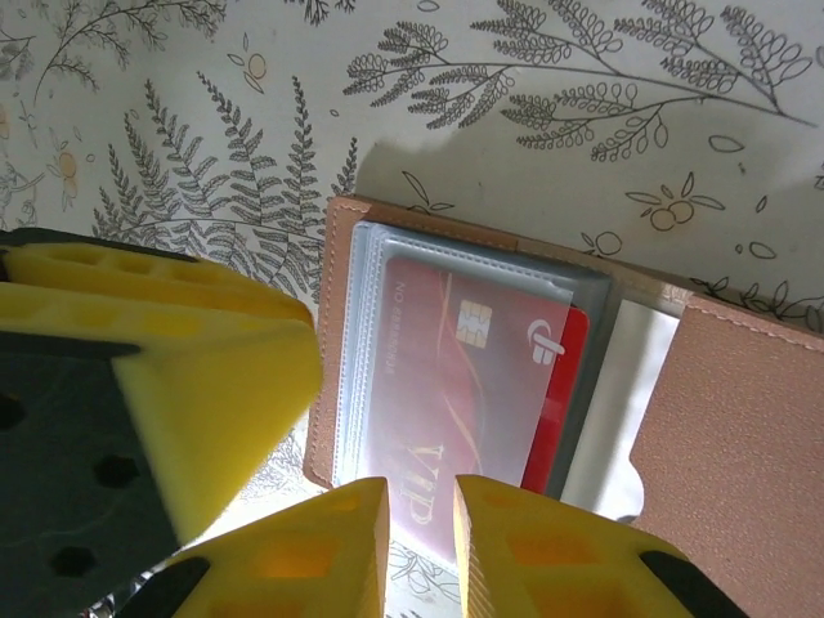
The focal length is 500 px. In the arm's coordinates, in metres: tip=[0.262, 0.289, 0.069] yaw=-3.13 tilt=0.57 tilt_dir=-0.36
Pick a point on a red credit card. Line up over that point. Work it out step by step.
Red credit card: at (468, 350)
Spot straight below the gripper: (504, 413)
Error right in the image ≈ -0.011 m
Error up in the image ≈ 0.015 m
Image right, in the arm's axes = (cos(yaw), sin(yaw)) = (cos(-3.13), sin(-3.13)) = (-1.000, -0.012)
Image up, in the arm's axes = (-sin(yaw), cos(yaw)) = (0.012, -1.000)
Move = error right × image right + error up × image up = -0.011 × (-1.000, -0.012) + 0.015 × (0.012, -1.000) = (0.011, -0.015) m
New position = tip + move = (0.262, 0.289) + (0.011, -0.015) = (0.273, 0.274) m
Distance to move = √(0.011² + (-0.015)²) = 0.019 m
Lined up to begin with (within 0.02 m)? 0.019 < 0.02, so yes
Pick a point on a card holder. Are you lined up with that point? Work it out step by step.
Card holder: at (728, 447)
Spot straight below the gripper: (504, 413)
Error right in the image ≈ 0.049 m
Error up in the image ≈ 0.002 m
Image right, in the arm's axes = (cos(yaw), sin(yaw)) = (cos(-3.13), sin(-3.13)) = (-1.000, -0.012)
Image up, in the arm's axes = (-sin(yaw), cos(yaw)) = (0.012, -1.000)
Move = error right × image right + error up × image up = 0.049 × (-1.000, -0.012) + 0.002 × (0.012, -1.000) = (-0.049, -0.003) m
New position = tip + move = (0.262, 0.289) + (-0.049, -0.003) = (0.213, 0.286) m
Distance to move = √((-0.049)² + (-0.003)²) = 0.049 m
Lined up (within 0.02 m)? 0.049 ≥ 0.02, so no
